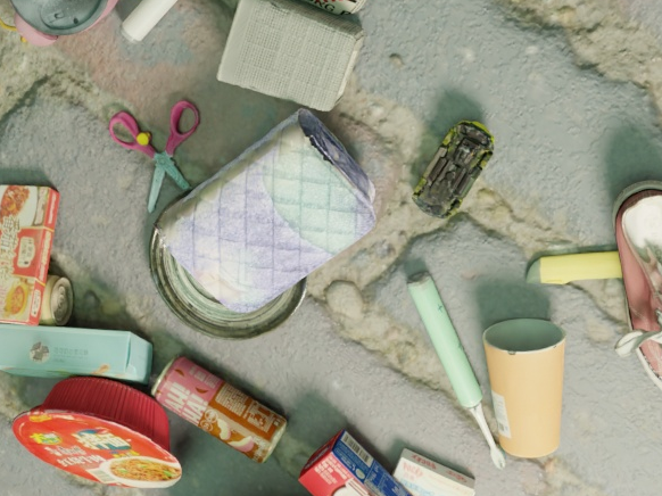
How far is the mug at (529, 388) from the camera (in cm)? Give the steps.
Edge pixels: (524, 318), (524, 458)
Physical size ≈ 13.8 cm
Apparent size = 458 - 318 = 140 px
Focal length ≈ 1040 px
Depth = focal length × physical size / apparent size = 1040 × 13.8 / 140 = 102.5 cm
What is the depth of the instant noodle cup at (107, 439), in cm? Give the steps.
Edge pixels: (12, 423), (181, 465)
Physical size ≈ 19.4 cm
Apparent size = √((181 - 12)² + (465 - 423)²) = 174 px
Depth = focal length × physical size / apparent size = 1040 × 19.4 / 174 = 116.0 cm
